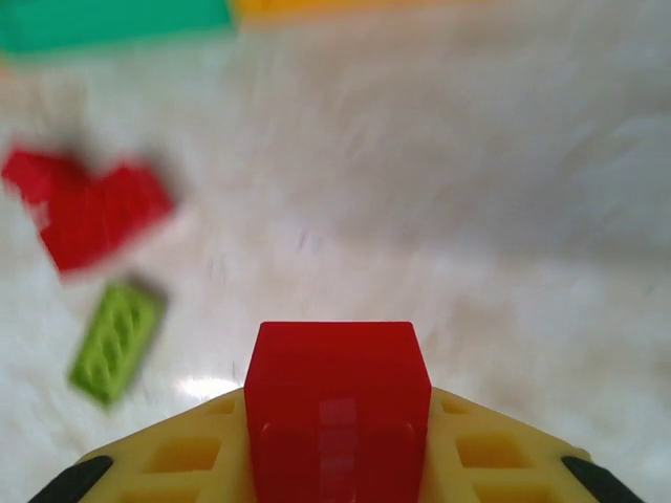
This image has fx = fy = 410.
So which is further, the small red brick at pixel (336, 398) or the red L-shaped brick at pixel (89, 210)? the red L-shaped brick
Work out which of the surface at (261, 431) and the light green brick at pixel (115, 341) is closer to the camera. the surface at (261, 431)
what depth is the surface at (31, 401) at approx. 24.2cm
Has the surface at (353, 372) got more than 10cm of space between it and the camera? no
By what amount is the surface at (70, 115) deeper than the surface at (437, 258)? approx. 3.6cm
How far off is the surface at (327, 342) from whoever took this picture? approx. 7.9cm
